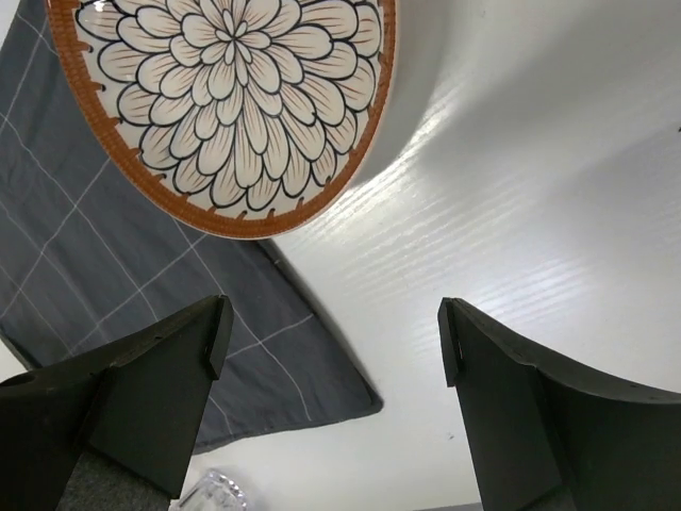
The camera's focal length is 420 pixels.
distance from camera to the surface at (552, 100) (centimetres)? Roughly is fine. Close to 18 cm.
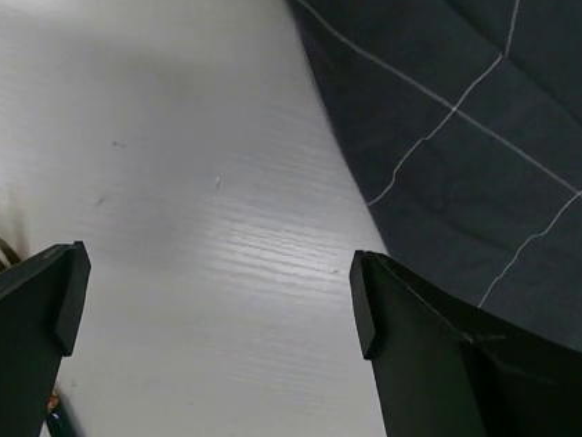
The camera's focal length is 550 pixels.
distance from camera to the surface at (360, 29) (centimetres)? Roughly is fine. Close to 21 cm.
